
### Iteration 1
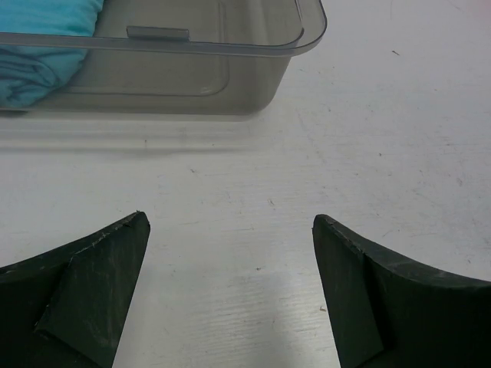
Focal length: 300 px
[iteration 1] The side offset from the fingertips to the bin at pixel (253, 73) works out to 1.6 cm to the right.

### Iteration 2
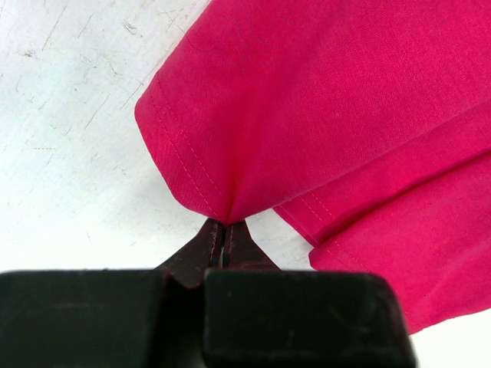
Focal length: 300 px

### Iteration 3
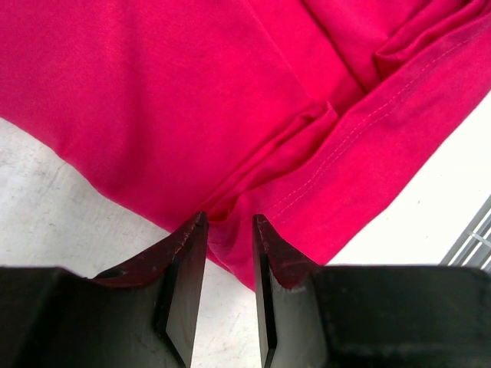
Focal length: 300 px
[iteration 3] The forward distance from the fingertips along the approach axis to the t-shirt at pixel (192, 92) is 4.4 cm.
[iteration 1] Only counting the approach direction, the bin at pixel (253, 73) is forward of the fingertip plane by 16.7 cm.
